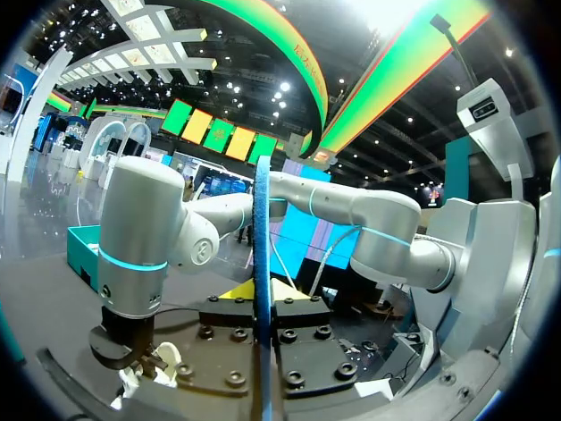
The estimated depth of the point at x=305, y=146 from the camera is 20.3 feet.
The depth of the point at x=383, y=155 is 18.9 feet.
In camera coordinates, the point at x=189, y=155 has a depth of 20.4 feet.
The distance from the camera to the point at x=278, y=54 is 10.6 feet.
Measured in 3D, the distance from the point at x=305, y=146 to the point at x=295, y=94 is 6.6 feet.
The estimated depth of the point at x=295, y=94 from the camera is 14.8 feet.
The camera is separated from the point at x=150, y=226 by 0.5 feet.
